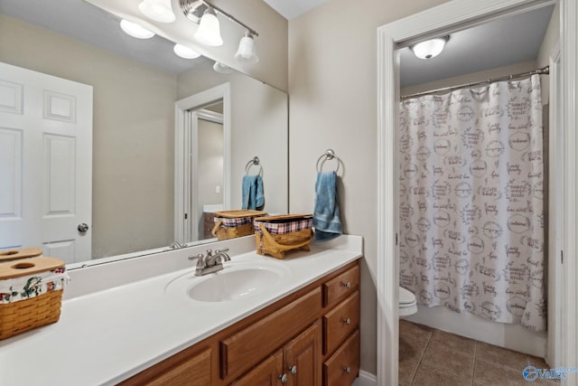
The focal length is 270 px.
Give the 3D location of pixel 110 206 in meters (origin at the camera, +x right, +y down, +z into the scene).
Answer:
(-0.71, 0.05, 1.07)

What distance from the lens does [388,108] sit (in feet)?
4.74

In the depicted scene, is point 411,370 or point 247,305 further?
point 411,370

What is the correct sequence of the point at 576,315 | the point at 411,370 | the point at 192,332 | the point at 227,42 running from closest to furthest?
the point at 192,332
the point at 576,315
the point at 227,42
the point at 411,370

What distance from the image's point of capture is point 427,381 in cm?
167

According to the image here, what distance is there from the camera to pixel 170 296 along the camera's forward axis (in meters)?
0.94

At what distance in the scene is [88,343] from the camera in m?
0.66

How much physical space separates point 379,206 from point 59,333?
138 cm

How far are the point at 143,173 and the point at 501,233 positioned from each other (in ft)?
7.87

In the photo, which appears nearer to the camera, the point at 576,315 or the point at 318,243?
the point at 576,315

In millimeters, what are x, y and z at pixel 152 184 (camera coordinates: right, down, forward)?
(-604, -36, 1192)

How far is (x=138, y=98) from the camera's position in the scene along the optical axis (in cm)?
114

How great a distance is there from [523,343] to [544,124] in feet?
5.11

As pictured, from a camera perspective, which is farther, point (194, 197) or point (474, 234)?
point (474, 234)

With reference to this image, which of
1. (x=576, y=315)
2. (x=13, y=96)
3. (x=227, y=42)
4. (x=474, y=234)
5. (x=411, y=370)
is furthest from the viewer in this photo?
(x=474, y=234)

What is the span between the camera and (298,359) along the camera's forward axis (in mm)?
1052

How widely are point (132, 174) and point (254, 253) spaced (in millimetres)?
763

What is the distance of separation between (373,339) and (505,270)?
1.25 meters

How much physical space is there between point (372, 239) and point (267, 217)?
0.62 metres

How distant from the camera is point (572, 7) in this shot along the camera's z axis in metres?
1.06

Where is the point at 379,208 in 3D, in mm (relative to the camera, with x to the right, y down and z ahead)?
(498, 84, 1481)

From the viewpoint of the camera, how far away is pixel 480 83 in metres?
2.15

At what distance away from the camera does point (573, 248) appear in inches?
42.2
